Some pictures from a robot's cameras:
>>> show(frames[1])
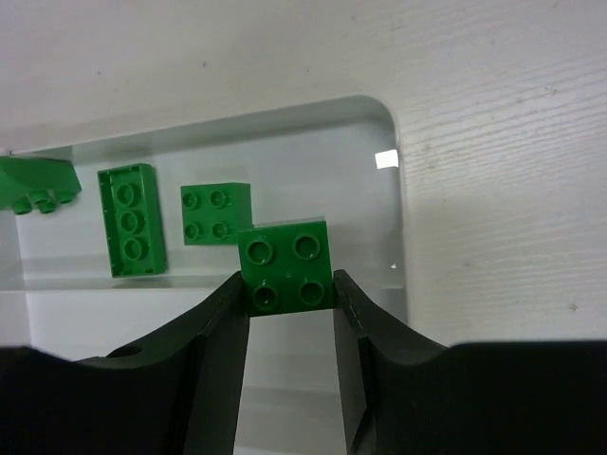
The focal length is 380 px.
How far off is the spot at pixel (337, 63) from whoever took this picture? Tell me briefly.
Somewhere near 190mm.
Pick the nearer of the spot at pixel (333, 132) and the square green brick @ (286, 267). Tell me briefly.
the square green brick @ (286, 267)
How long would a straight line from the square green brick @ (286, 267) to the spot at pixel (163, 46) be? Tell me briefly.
Best guess: 167mm.
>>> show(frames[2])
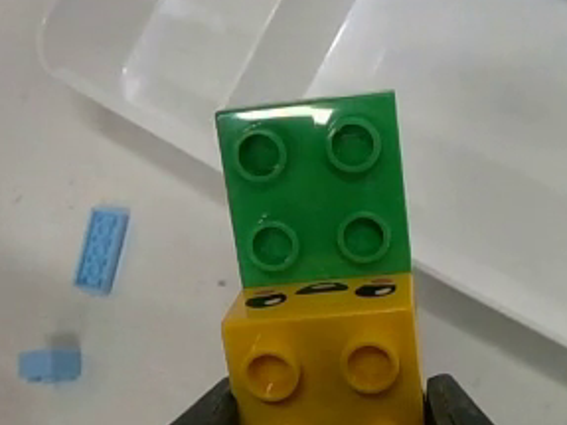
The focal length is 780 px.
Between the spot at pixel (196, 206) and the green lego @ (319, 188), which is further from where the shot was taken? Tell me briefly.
The spot at pixel (196, 206) is the farther one.
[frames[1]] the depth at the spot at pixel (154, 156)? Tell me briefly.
It's roughly 220mm from the lens.
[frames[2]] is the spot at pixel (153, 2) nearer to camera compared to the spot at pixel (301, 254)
No
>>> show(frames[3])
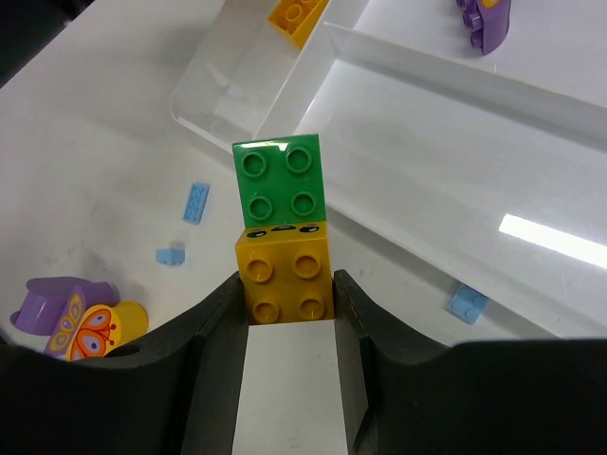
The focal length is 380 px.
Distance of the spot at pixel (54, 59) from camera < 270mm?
No
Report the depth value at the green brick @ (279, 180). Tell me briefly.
The depth is 136mm.
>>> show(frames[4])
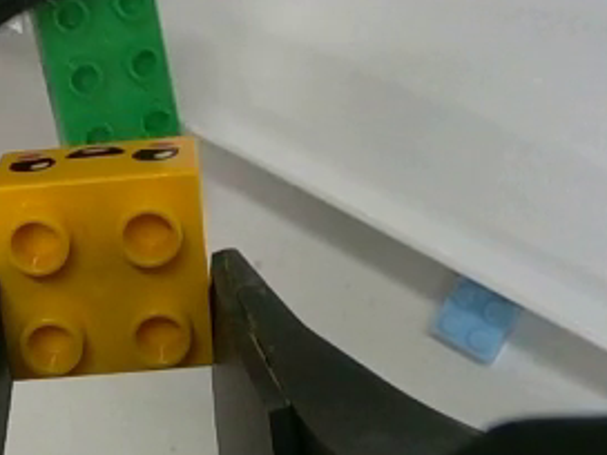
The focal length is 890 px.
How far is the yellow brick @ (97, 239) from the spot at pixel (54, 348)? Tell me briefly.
Close to 19mm.
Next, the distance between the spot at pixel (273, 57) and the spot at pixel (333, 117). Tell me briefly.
Looks like 29mm.
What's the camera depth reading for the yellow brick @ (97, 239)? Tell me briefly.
Its depth is about 126mm.
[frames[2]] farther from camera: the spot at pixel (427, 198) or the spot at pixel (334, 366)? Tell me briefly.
The spot at pixel (427, 198) sits farther back.
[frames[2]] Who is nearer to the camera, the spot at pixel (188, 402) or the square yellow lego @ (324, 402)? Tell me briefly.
The square yellow lego @ (324, 402) is closer.
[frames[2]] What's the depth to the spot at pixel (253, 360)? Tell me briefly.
The spot at pixel (253, 360) sits about 126mm away.
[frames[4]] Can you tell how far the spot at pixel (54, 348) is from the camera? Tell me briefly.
Somewhere near 130mm.
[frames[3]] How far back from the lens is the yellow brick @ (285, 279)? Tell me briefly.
Roughly 127mm.
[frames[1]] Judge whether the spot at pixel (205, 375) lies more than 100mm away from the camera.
No
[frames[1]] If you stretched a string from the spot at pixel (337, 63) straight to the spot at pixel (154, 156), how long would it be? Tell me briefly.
It comes to 117mm.
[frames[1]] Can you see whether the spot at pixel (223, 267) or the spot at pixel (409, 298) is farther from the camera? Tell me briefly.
The farther one is the spot at pixel (223, 267).
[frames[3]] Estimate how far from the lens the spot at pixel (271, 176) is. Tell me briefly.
It's roughly 136mm from the lens.
